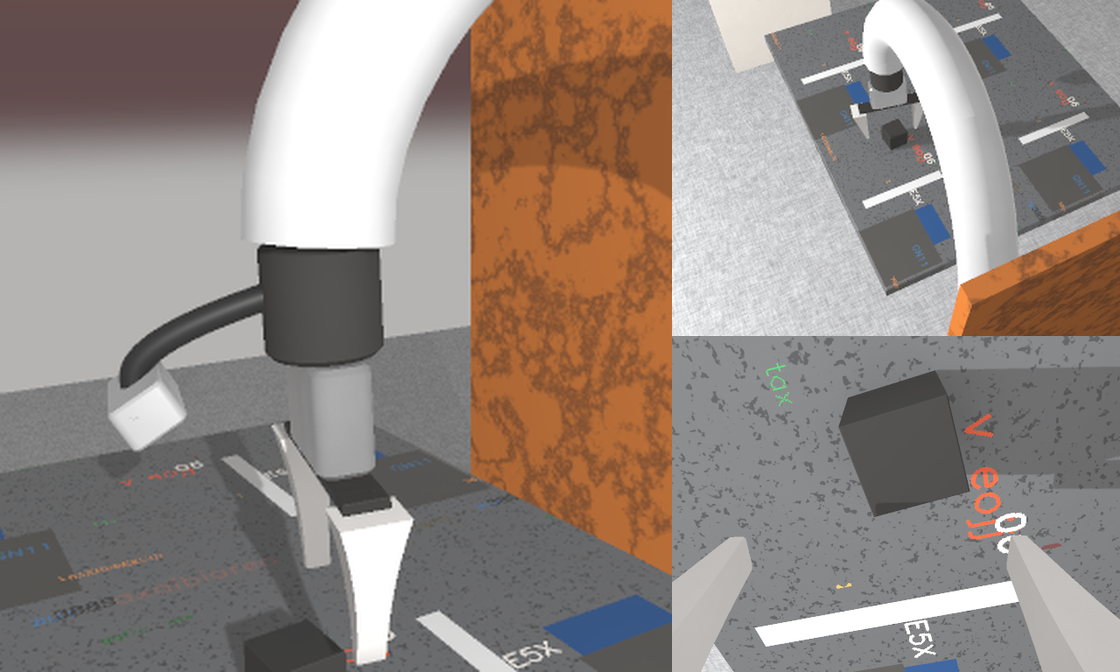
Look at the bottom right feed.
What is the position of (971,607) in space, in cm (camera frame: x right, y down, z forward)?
(5.0, 6.8, 25.3)

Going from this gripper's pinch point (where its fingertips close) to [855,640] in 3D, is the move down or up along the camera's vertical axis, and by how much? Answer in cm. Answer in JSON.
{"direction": "down", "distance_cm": 7.6}

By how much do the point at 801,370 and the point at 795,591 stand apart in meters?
0.135

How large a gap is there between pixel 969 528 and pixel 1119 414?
0.094m

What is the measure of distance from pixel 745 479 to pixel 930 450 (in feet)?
0.349

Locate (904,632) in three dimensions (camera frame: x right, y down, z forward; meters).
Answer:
(0.006, 0.087, 0.264)

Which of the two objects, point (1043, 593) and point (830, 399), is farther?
point (830, 399)

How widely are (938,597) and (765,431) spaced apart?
0.145m

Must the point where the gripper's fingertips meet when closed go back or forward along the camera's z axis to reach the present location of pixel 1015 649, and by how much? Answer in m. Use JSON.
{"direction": "forward", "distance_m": 0.131}

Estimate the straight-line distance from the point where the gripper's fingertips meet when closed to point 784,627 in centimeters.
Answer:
14.9

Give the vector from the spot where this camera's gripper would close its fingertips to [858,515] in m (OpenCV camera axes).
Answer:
(-0.014, -0.012, 0.071)

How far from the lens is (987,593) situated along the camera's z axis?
9.73 inches

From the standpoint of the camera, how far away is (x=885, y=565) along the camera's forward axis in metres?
0.234

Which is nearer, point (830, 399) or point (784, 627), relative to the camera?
point (830, 399)

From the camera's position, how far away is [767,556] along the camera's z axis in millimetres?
229

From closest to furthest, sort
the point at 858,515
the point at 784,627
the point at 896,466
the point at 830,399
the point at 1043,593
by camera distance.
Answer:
1. the point at 1043,593
2. the point at 896,466
3. the point at 830,399
4. the point at 858,515
5. the point at 784,627

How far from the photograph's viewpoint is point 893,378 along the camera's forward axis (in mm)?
178

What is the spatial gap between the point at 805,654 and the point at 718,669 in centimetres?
166.6

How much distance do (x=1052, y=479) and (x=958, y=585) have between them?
87 millimetres

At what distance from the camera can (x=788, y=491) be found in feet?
0.679

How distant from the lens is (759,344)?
16.9 centimetres

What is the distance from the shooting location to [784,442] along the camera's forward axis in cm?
19.2

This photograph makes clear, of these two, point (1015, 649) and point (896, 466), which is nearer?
point (896, 466)

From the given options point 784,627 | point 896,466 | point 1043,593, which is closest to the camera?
point 1043,593

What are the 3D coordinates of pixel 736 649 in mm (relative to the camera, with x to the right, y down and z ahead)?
(-111, 101, 269)

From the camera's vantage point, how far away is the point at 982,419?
0.619 ft

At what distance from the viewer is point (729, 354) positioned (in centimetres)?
17.1
